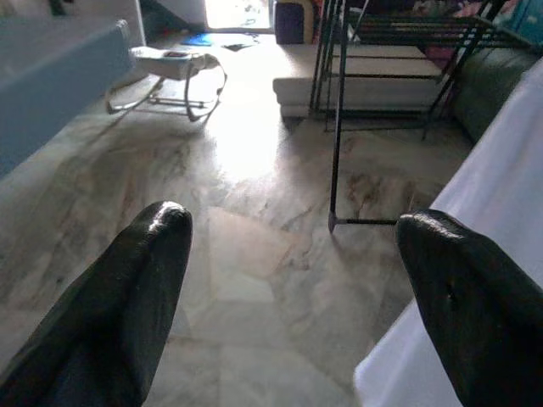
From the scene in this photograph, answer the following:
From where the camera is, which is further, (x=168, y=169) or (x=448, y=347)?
(x=168, y=169)

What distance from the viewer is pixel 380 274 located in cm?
93.5

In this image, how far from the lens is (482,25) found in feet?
3.682

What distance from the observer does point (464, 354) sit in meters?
0.069

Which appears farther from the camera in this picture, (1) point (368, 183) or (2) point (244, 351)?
(1) point (368, 183)

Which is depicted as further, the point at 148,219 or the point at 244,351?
the point at 244,351

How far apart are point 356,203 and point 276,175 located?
311mm

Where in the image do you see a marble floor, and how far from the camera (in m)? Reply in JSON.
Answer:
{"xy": [254, 187], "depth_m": 1.221}

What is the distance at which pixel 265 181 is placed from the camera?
1248mm

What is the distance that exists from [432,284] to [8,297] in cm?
108.1

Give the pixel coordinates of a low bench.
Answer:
(372,80)

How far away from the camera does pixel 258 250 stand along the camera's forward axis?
997 millimetres

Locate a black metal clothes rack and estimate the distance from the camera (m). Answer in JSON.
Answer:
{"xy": [339, 109], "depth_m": 0.946}

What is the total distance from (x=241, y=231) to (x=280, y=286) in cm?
22.7

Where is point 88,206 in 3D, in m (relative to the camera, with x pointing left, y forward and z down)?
(0.610, 1.131, 0.014)

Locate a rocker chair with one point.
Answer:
(173, 68)

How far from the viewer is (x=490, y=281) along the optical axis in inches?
2.47

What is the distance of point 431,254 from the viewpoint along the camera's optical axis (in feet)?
0.269

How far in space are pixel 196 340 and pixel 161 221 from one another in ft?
2.625

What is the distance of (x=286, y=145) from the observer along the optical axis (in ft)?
4.741

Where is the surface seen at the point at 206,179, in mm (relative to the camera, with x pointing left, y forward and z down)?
(243, 1257, -84)
